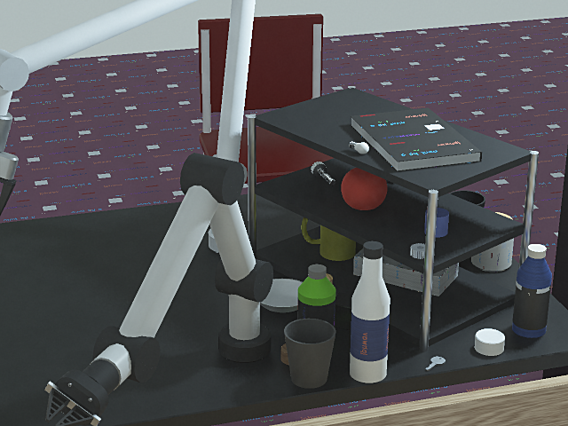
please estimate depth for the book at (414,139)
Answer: approximately 7.0 feet
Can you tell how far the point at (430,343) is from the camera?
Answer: approximately 7.0 feet
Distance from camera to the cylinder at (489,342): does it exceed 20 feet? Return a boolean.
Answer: false
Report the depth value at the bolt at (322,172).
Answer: approximately 7.7 feet
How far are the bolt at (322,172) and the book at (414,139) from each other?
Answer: approximately 0.9 feet
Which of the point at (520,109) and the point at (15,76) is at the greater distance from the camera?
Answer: the point at (520,109)
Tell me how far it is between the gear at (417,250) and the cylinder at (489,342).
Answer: approximately 0.6 feet
